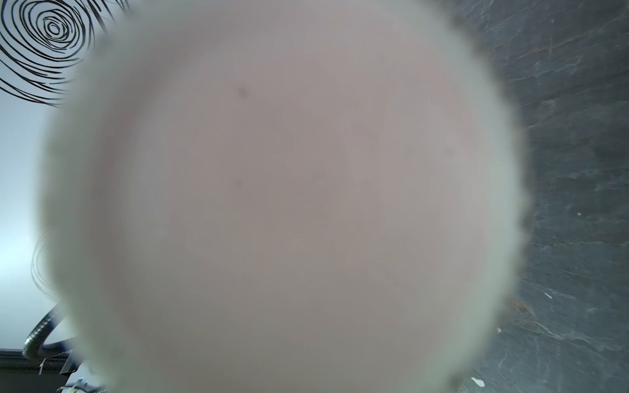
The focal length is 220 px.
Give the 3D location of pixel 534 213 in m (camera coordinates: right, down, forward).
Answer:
(0.227, 0.017, 0.218)

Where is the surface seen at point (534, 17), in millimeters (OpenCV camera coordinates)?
(276, -202, 266)

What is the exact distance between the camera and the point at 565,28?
0.236m

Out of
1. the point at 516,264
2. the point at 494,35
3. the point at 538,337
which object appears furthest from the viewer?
the point at 494,35

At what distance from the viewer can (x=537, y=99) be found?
24.2 centimetres

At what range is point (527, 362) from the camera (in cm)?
19.6

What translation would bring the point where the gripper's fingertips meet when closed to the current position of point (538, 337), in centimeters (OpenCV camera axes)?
(20.6, 6.7, 9.9)

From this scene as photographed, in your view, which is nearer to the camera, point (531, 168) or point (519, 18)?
point (531, 168)

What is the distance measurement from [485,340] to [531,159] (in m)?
0.183

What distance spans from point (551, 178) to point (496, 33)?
21.4 cm

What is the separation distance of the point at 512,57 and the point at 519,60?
1.2 centimetres

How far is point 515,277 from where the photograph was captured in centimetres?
21.8

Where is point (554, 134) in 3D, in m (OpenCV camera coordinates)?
(0.249, -0.057, 0.221)

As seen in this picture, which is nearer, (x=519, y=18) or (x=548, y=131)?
(x=548, y=131)

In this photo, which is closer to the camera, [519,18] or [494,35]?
[519,18]

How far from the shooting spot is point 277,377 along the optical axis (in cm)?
15.3

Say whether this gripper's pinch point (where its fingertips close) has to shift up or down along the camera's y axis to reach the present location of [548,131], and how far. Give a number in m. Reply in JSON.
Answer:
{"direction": "up", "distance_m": 0.112}

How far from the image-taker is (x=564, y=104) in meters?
0.220

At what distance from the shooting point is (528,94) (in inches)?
9.85

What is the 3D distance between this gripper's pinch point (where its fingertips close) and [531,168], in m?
0.283

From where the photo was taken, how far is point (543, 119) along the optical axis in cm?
23.2

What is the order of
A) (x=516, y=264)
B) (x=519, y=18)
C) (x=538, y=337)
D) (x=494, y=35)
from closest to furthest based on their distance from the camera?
(x=538, y=337) → (x=516, y=264) → (x=519, y=18) → (x=494, y=35)

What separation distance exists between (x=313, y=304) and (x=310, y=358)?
11.4cm

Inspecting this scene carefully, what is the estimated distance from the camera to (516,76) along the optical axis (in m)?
0.266

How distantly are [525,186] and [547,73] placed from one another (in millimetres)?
120

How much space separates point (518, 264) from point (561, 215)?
55 mm
